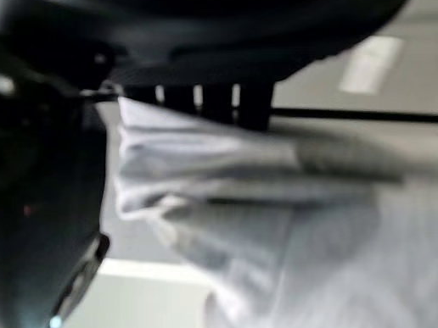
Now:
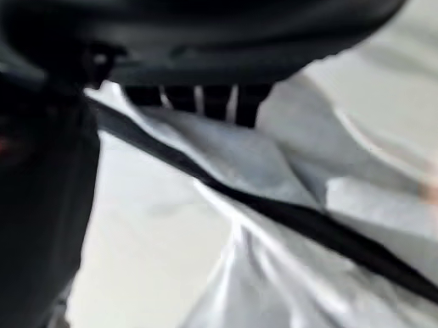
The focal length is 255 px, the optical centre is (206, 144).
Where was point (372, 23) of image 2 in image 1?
on the gripper
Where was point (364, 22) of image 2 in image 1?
on the gripper
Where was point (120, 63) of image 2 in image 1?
on the gripper
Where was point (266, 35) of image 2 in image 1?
on the gripper
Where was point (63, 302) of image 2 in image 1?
on the gripper
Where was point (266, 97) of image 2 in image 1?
on the gripper
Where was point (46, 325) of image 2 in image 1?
on the gripper
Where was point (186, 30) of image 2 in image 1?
on the gripper
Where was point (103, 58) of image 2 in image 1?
on the gripper
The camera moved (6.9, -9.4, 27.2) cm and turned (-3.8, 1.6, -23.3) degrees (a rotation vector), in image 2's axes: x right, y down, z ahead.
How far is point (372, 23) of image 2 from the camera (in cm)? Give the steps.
Same point in image 1: it moves with the camera, so can't triangulate
Estimated depth ≈ 5.7 cm
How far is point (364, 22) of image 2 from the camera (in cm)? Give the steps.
Same point in image 1: it moves with the camera, so can't triangulate
Estimated depth ≈ 5.5 cm
